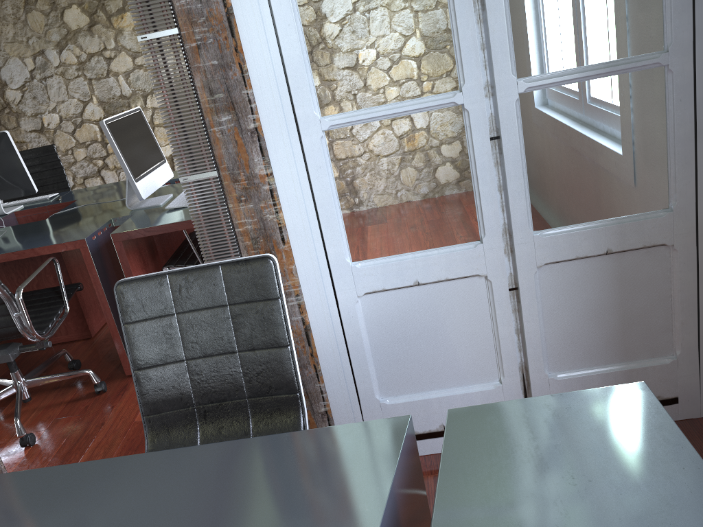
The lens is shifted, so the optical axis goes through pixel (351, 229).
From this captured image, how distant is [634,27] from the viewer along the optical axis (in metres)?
1.61

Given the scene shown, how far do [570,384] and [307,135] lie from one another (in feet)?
3.79

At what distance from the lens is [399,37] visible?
5.37ft

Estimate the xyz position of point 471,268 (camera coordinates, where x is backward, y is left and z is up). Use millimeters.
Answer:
(-1836, -362, -118)

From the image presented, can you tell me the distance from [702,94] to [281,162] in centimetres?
117

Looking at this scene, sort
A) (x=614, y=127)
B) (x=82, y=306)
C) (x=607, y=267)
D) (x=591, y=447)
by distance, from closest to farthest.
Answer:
(x=591, y=447) < (x=614, y=127) < (x=607, y=267) < (x=82, y=306)

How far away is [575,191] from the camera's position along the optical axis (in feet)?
5.78

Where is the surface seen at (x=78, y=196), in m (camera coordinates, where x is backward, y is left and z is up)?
(-3.81, 1.71, 0.21)

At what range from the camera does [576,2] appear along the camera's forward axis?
5.23 ft

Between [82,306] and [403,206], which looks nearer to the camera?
[403,206]

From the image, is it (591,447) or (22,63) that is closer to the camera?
(591,447)

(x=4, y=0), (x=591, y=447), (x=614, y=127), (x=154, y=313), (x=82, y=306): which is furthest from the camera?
(x=4, y=0)

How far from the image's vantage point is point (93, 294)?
3.62 meters

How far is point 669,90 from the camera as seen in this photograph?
165 centimetres

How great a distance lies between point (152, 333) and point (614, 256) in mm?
1338

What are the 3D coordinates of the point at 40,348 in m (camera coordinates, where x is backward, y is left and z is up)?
(-2.74, 1.40, -0.54)

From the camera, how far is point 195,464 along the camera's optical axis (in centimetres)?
121

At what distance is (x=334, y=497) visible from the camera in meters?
1.05

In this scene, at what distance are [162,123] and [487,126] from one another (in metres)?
3.59

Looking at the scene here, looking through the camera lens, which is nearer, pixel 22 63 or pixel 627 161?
pixel 627 161

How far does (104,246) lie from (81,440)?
0.90 meters

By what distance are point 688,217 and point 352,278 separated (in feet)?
3.27

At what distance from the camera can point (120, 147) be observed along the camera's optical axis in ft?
9.57
